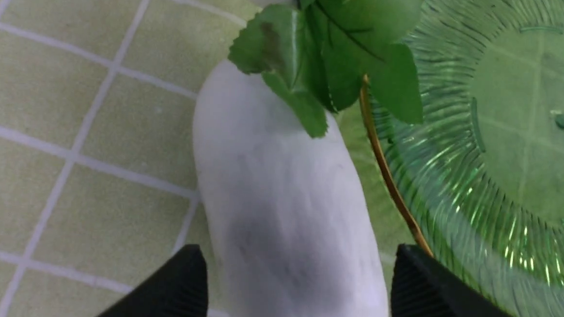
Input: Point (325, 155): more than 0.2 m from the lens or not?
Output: No.
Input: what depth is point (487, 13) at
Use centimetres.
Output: It's 22.9 cm away.
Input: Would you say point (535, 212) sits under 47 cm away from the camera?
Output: Yes.
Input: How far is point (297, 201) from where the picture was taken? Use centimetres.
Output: It's roughly 13.4 cm from the lens.
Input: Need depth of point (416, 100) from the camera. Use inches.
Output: It's about 6.1 in away.
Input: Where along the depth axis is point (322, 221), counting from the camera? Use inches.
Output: Somewhere near 5.3 in.
